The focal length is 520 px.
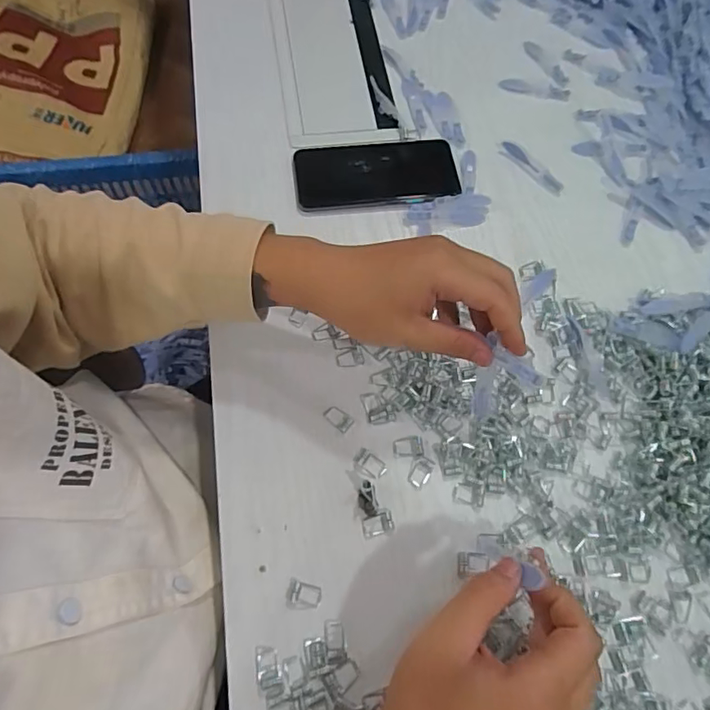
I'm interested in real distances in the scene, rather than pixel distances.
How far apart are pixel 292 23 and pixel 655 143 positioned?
46.3cm

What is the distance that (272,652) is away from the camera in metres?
0.355

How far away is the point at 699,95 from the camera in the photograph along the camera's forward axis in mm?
575

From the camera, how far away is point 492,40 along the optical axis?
624 mm

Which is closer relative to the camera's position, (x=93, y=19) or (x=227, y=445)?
(x=227, y=445)

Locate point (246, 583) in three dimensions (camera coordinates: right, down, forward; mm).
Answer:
(-78, 165, 372)

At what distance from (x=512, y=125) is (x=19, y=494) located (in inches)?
22.05

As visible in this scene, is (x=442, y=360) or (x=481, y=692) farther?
(x=442, y=360)

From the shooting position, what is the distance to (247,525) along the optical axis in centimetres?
39.0

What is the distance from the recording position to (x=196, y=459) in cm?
49.4

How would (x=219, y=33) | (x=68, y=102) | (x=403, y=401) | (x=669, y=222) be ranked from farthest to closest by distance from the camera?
(x=68, y=102)
(x=219, y=33)
(x=669, y=222)
(x=403, y=401)

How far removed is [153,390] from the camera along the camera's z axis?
0.555 metres

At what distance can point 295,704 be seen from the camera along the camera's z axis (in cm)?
34.0

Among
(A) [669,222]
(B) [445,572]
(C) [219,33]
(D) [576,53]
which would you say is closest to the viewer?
(B) [445,572]

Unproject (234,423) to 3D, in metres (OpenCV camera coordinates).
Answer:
(-0.098, 0.056, 0.420)

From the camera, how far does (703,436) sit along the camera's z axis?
16.06 inches

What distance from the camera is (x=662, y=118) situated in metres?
0.576

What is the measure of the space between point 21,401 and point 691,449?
1.536 feet

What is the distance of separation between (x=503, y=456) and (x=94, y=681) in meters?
0.313

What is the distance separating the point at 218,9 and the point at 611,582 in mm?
784

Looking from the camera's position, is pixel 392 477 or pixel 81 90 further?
pixel 81 90

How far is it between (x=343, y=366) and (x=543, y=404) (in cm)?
17.1

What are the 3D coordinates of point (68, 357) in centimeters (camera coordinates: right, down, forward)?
(-22.4, 0.2, 40.6)
